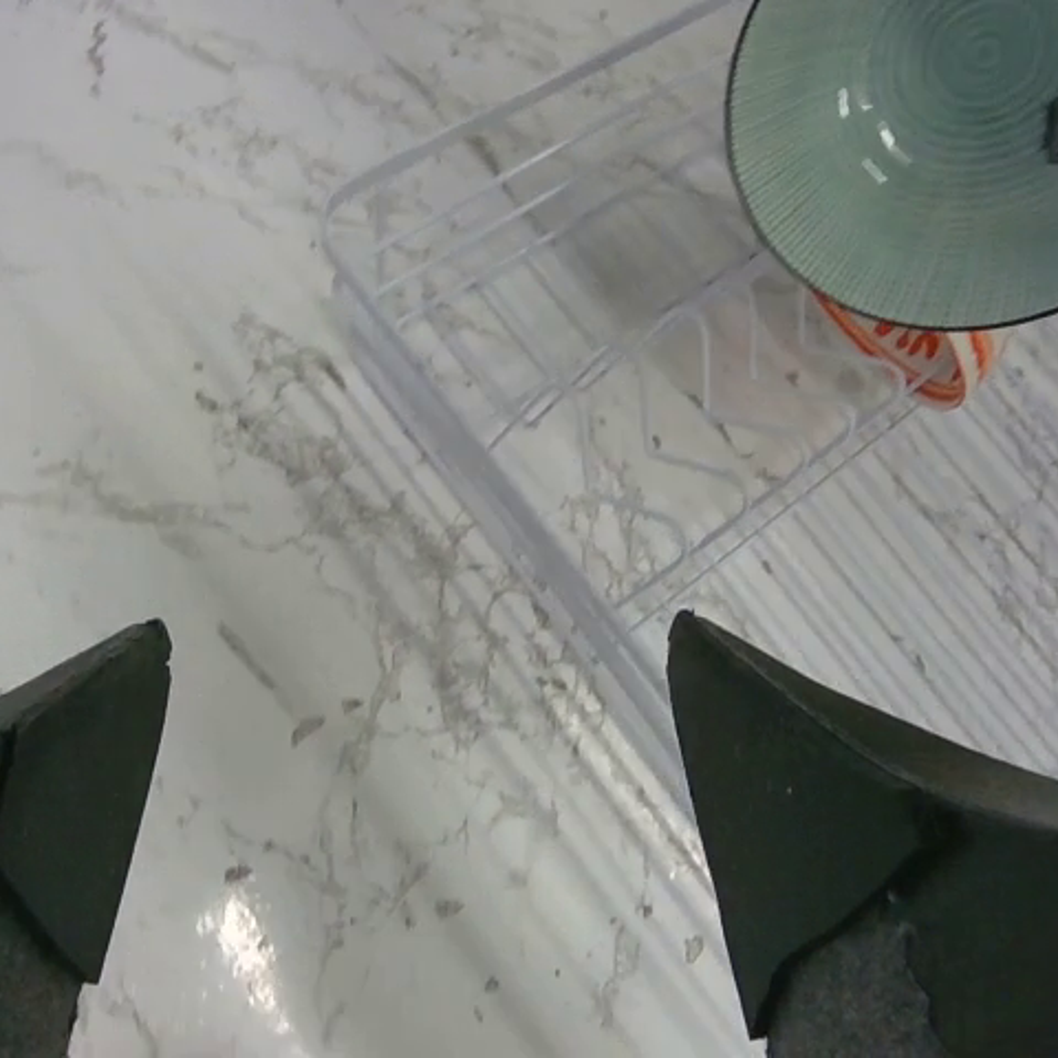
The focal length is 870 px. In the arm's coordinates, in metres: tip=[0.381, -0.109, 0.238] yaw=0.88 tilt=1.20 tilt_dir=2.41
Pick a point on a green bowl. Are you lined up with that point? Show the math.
Green bowl: pixel (926, 144)
Where the gripper would land, going straight down: (377, 745)
Offset right in the image ~ 0.148 m
Offset up in the image ~ 0.150 m
Image right, in the arm's axes = (cos(yaw), sin(yaw)) = (cos(0.88), sin(0.88)) = (0.637, 0.771)
Image up, in the arm's axes = (-sin(yaw), cos(yaw)) = (-0.771, 0.637)
Move = offset right * image right + offset up * image up = 0.148 * (0.637, 0.771) + 0.150 * (-0.771, 0.637) = (-0.021, 0.210) m
New position = tip + move = (0.381, -0.109) + (-0.021, 0.210) = (0.360, 0.101) m
Length of the move = sqrt((-0.021)**2 + 0.210**2) = 0.211 m
Lined up (within 0.02 m)? 0.211 >= 0.02, so no
